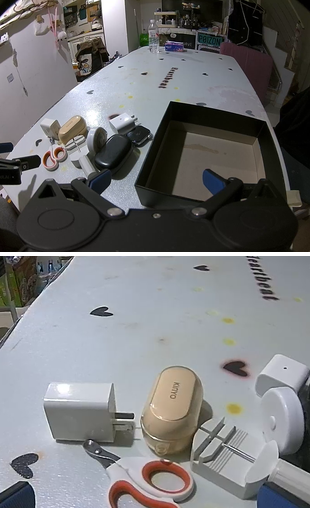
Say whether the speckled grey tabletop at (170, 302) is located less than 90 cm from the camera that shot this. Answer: yes
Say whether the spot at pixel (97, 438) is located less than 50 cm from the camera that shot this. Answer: yes
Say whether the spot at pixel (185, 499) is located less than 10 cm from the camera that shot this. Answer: no
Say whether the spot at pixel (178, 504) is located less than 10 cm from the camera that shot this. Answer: no
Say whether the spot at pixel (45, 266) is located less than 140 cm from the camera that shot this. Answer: no
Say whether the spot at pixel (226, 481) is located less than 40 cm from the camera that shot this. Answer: yes
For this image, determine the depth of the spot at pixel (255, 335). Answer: 40 cm
